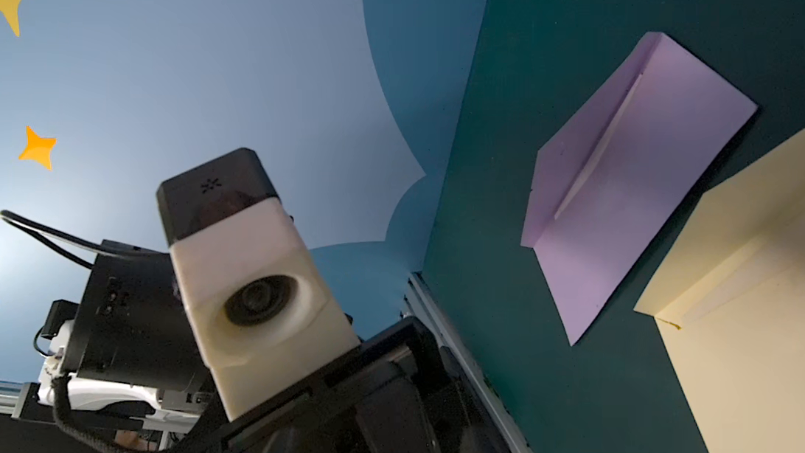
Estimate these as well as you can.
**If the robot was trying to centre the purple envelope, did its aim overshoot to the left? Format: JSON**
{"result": "yes"}

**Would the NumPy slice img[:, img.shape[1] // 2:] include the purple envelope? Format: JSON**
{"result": "yes"}

